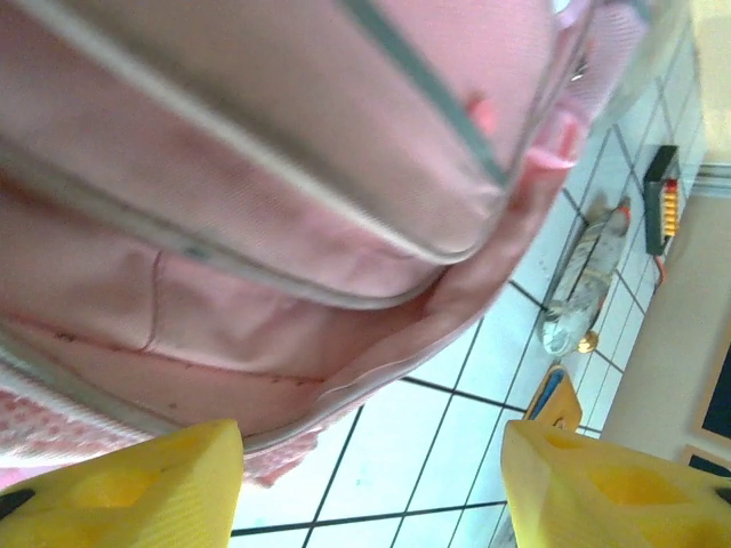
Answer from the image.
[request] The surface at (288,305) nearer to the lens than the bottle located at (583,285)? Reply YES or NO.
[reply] YES
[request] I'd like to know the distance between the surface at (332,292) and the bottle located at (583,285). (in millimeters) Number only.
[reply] 320
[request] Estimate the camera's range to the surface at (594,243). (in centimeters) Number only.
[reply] 42.1
